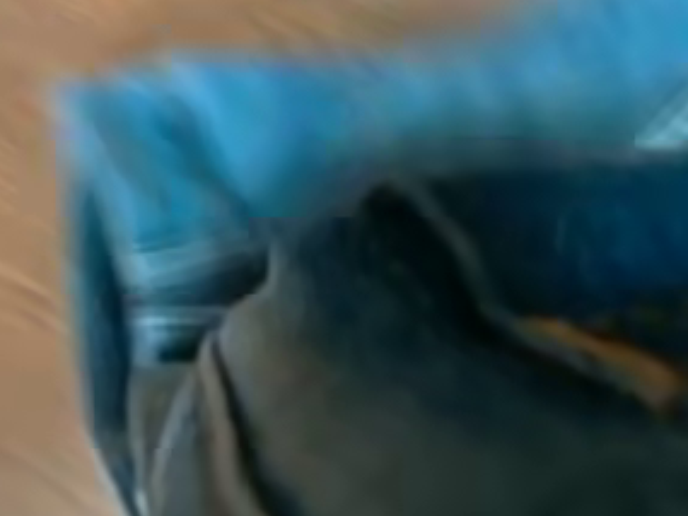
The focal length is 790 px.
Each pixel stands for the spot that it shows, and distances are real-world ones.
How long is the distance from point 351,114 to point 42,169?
0.468 ft

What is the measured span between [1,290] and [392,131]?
0.194m

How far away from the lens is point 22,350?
0.352 m

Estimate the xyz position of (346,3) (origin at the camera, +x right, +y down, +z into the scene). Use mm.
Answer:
(0, -100, 311)

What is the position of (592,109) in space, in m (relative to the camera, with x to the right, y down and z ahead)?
(0.089, -0.054, 0.297)

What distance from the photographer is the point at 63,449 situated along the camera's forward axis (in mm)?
352

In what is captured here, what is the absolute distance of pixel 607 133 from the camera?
29.6 centimetres

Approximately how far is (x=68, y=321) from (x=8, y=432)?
0.065m

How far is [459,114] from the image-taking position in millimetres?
306

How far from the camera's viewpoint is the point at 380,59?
310 mm

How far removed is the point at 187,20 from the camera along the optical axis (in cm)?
32.4

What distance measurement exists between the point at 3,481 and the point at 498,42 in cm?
29.6

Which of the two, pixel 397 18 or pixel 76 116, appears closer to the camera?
pixel 397 18

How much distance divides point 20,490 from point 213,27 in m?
0.233

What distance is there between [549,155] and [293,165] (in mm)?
97

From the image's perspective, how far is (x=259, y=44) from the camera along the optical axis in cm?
31.9

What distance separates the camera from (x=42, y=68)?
0.338m

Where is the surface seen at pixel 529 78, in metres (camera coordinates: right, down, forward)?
(0.067, -0.066, 0.300)

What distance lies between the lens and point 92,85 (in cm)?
33.3
